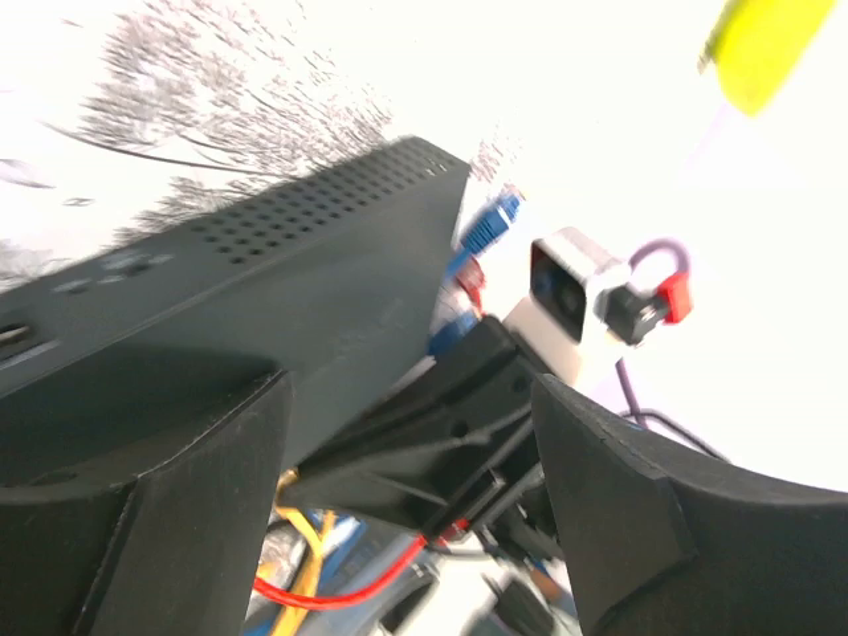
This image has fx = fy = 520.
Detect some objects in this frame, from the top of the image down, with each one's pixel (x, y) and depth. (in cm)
- yellow plastic object: [755, 45]; 38.4 cm
- blue ethernet connector: [501, 213]; 25.5 cm
- black plastic connector: [631, 316]; 21.2 cm
- black plastic connector: [457, 443]; 22.3 cm

